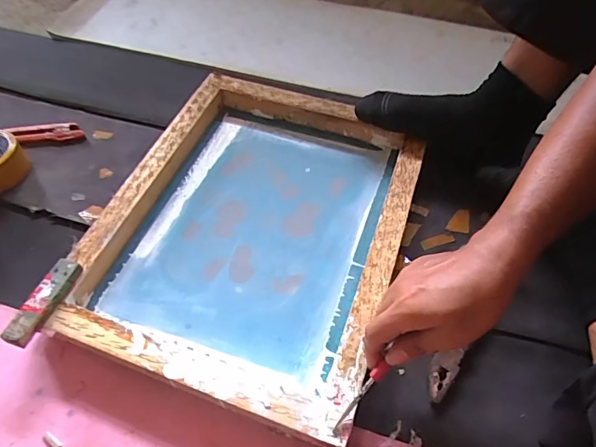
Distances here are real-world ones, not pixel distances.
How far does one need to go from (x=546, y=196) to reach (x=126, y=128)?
59.6cm

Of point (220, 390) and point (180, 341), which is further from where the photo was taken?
point (180, 341)

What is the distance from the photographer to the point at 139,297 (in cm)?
52.5

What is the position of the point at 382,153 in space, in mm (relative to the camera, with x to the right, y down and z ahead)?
(128, -107, 673)

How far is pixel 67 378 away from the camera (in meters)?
0.478

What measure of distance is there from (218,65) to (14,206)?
433 millimetres

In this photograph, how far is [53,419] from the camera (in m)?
0.455

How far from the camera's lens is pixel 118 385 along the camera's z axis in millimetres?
474

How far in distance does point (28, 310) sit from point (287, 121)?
444 millimetres

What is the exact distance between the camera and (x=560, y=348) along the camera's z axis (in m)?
0.483

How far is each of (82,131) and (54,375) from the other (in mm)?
383

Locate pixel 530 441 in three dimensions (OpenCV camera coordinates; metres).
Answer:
(0.232, 0.218, 0.437)

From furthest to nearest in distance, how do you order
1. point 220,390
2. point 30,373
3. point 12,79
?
point 12,79 → point 30,373 → point 220,390

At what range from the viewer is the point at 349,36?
2.820ft

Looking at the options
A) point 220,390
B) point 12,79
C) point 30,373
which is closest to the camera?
point 220,390

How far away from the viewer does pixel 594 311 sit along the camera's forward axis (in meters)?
0.494

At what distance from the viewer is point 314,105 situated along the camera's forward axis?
0.683 m

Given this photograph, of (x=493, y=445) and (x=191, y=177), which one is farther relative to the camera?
(x=191, y=177)

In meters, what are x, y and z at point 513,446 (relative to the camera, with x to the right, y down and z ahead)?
(0.214, 0.223, 0.436)

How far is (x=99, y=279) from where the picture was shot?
52.3 centimetres

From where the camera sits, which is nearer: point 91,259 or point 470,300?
point 470,300

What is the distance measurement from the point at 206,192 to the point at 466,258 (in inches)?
14.63

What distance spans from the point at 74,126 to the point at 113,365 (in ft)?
1.310
